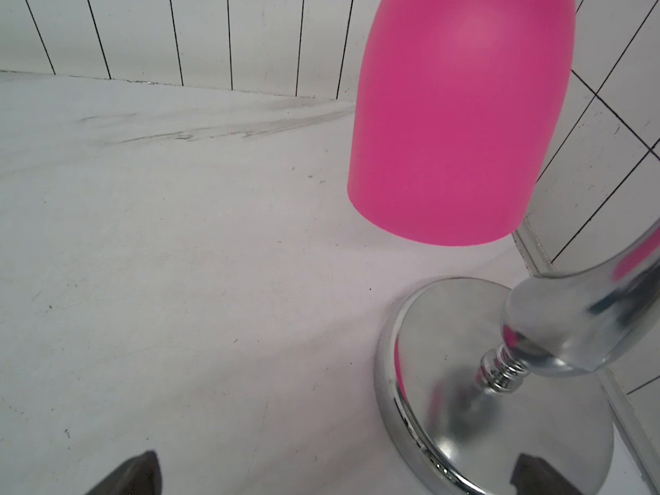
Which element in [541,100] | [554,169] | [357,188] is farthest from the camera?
[554,169]

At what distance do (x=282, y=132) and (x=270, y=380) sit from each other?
258 mm

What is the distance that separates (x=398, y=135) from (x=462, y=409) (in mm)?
154

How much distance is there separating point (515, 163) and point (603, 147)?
0.281 meters

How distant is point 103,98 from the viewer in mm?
395

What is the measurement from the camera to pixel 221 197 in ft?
1.065

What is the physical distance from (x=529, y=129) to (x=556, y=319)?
8.6 centimetres

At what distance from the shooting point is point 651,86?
1.004ft

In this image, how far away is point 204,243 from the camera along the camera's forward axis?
289mm

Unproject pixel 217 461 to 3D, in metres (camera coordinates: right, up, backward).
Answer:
(-0.060, -0.107, -0.195)

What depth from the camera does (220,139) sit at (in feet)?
1.240

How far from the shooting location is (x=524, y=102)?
0.127m

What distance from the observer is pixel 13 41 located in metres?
0.409

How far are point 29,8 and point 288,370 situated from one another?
0.439m

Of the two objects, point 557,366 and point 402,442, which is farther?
point 402,442

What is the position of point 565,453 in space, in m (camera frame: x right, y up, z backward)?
(0.134, -0.109, -0.204)

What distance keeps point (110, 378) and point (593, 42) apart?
479mm

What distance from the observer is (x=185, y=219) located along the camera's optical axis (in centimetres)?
30.2

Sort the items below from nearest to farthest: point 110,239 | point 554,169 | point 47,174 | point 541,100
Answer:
1. point 541,100
2. point 110,239
3. point 47,174
4. point 554,169

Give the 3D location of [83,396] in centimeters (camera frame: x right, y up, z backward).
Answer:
(-13.8, -7.8, -20.7)

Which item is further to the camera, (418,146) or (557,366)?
(557,366)

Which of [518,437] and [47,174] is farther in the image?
[47,174]

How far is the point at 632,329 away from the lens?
144mm
